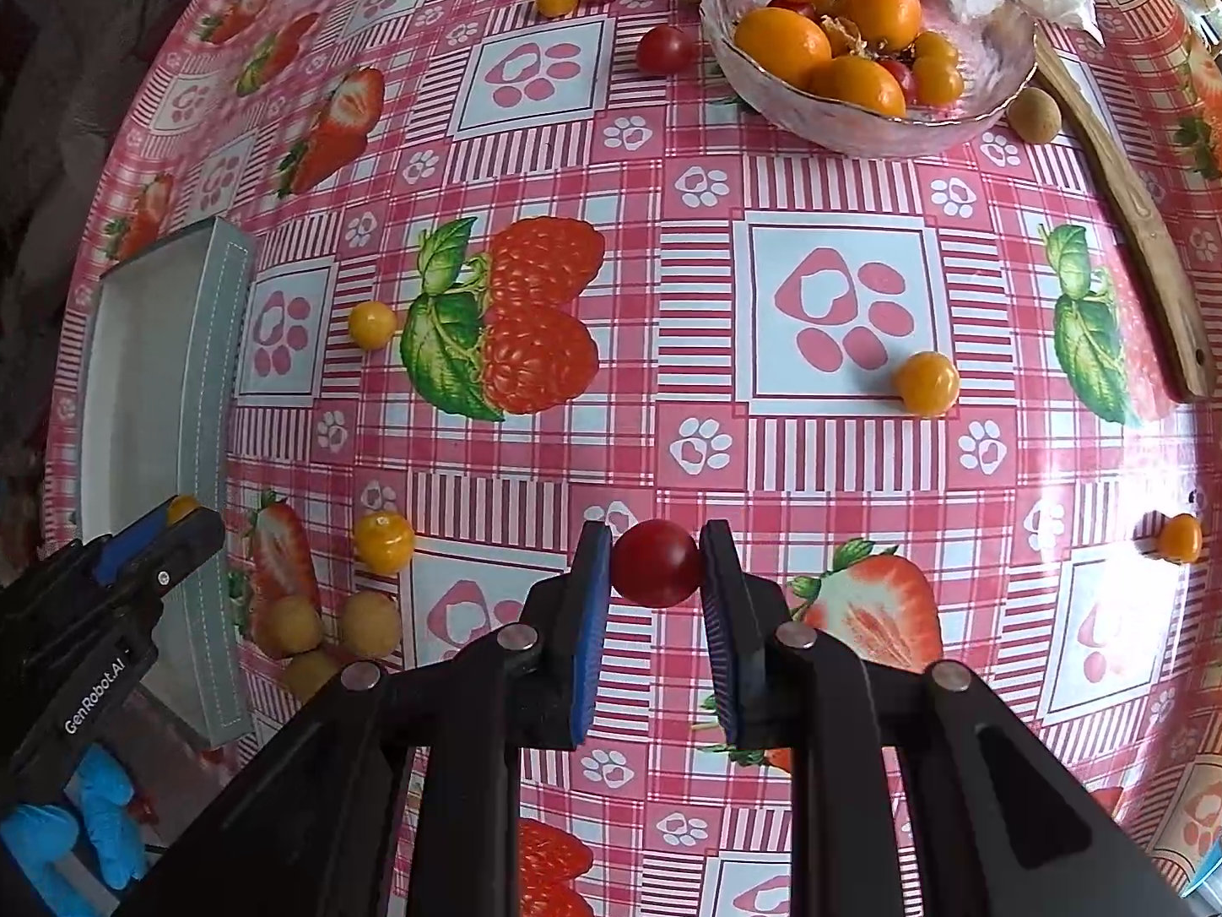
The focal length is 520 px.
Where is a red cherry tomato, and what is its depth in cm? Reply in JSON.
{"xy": [657, 561], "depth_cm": 11.1}
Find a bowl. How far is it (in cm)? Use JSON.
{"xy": [991, 27], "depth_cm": 13.4}
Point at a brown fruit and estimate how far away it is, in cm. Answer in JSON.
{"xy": [371, 621], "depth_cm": 16.0}
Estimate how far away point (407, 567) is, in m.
0.18
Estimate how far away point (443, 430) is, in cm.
18.3
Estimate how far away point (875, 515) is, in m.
0.15
